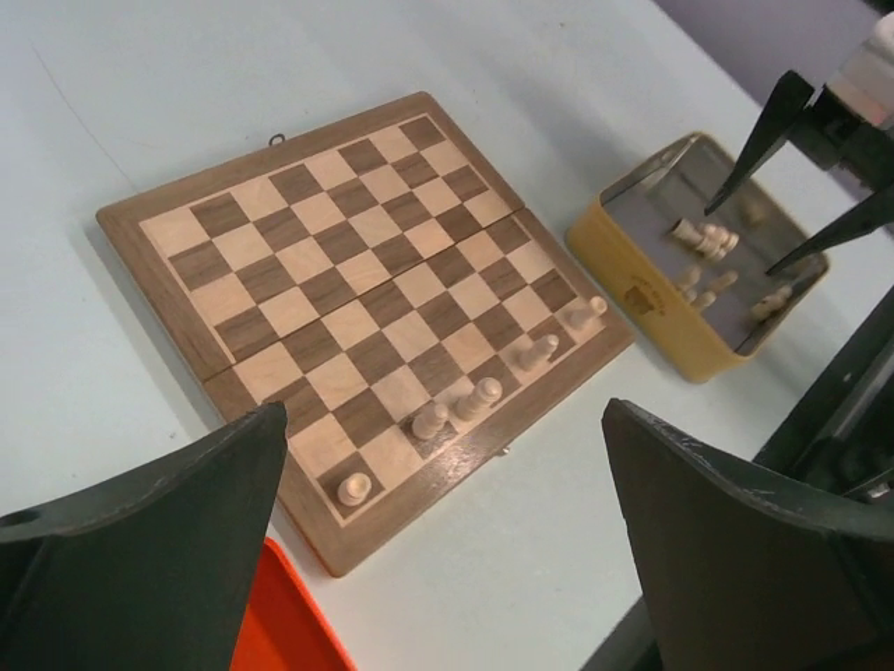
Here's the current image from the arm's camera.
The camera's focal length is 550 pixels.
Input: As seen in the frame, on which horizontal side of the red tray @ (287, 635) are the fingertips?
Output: right
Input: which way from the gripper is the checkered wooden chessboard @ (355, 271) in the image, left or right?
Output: left
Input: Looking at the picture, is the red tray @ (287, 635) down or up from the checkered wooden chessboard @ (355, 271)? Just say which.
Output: down
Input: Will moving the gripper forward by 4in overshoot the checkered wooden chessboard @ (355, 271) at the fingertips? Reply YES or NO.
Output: NO
